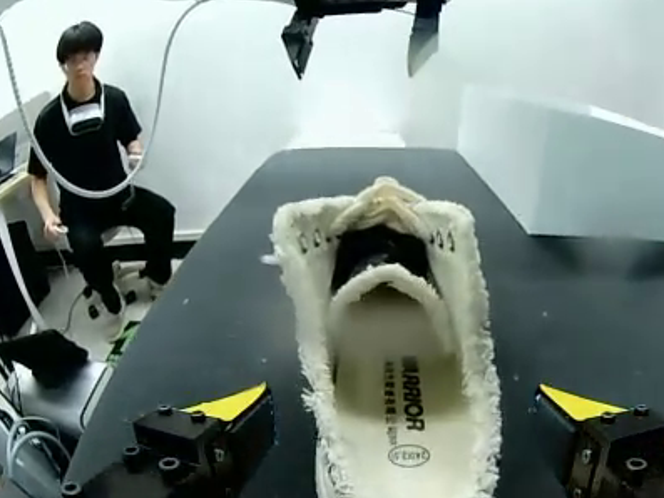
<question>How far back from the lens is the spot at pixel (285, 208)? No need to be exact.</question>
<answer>15 cm</answer>
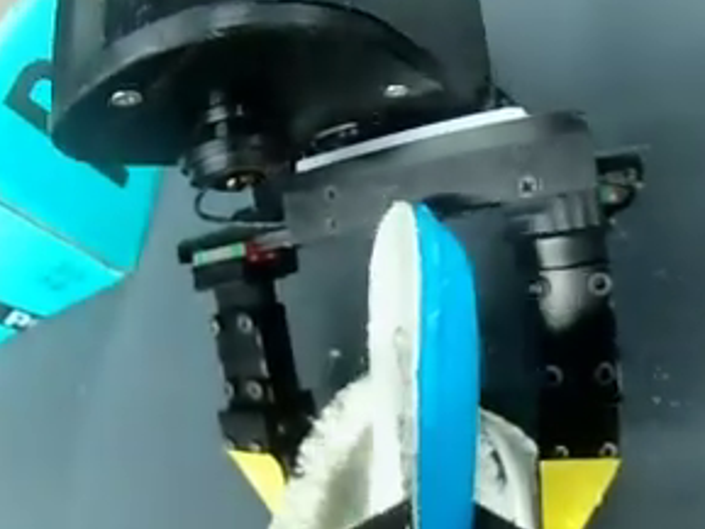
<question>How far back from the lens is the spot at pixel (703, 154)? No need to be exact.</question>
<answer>16 cm</answer>
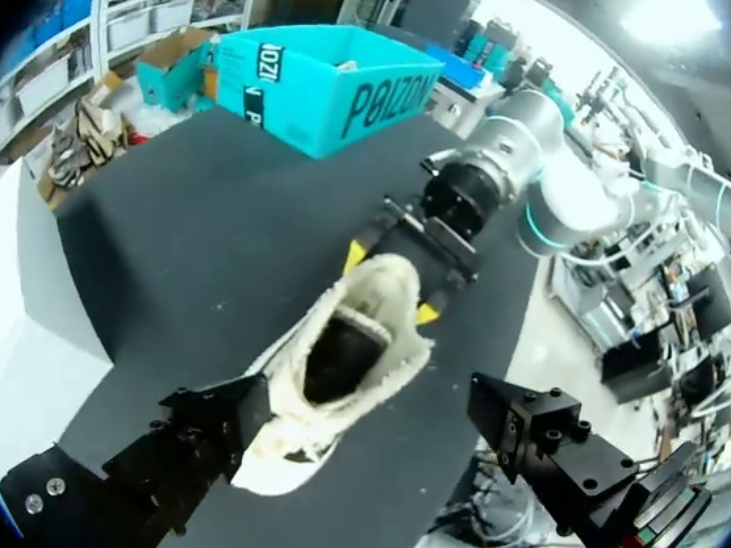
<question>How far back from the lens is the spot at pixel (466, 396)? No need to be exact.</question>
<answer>30 cm</answer>
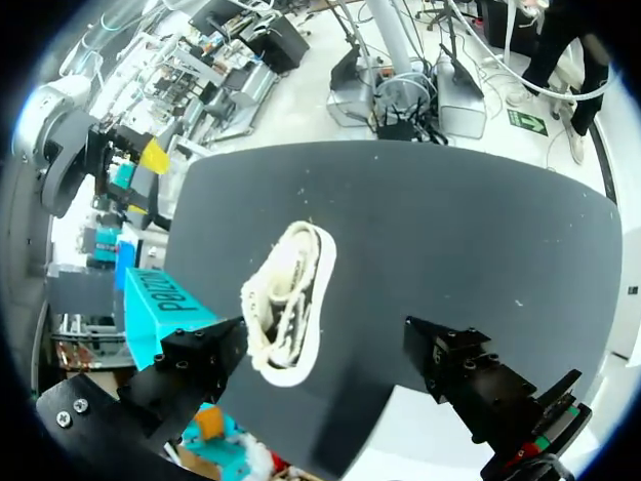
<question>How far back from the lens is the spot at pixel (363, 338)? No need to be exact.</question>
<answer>28 cm</answer>
